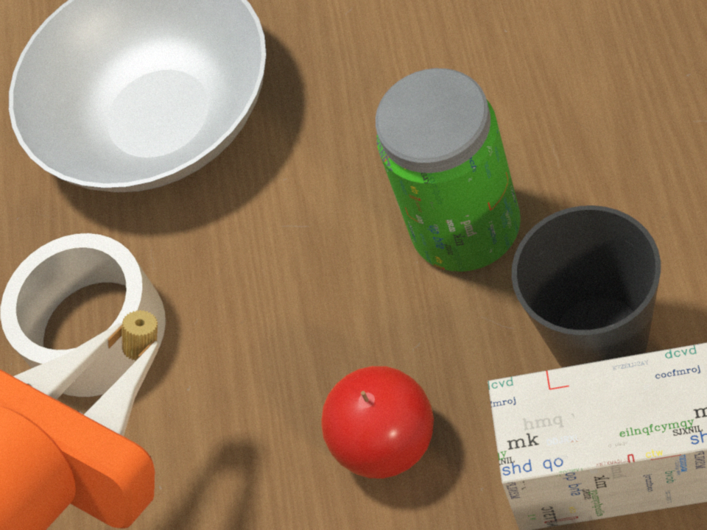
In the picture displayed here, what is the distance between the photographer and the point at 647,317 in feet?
3.123

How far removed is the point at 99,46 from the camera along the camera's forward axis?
3.964 ft

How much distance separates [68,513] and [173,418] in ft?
0.292

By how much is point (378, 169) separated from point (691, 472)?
32.4 centimetres

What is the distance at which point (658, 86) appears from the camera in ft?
3.635

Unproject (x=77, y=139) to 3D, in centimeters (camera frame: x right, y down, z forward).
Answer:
(-19.8, -9.0, 118.0)

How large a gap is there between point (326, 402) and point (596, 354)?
16.4 centimetres

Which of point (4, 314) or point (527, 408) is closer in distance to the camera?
point (527, 408)

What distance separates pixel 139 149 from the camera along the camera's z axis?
1172mm

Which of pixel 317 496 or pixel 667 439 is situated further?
pixel 317 496

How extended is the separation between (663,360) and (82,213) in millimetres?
445

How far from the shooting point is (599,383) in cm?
92.5

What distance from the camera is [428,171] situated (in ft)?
3.174

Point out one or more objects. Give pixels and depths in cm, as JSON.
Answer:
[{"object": "bowl", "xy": [136, 89], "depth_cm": 120.1}]

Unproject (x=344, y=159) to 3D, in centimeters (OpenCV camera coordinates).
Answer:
(-0.6, -7.3, 113.5)

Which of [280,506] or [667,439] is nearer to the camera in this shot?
[667,439]

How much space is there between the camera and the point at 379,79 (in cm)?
116.2

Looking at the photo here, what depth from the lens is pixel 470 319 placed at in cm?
105.1
